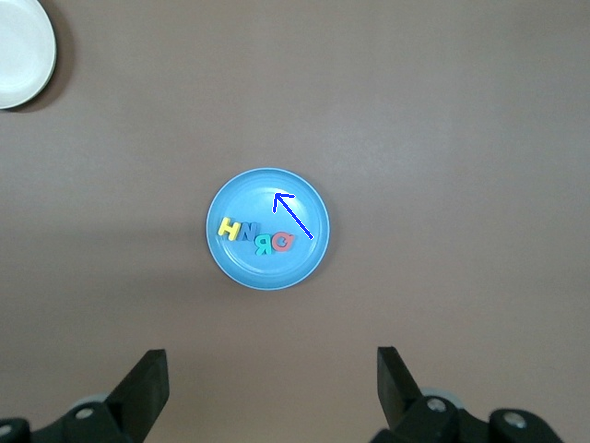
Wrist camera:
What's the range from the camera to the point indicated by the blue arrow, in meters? about 0.585 m
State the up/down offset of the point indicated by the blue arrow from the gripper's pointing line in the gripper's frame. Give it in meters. 0.058 m up
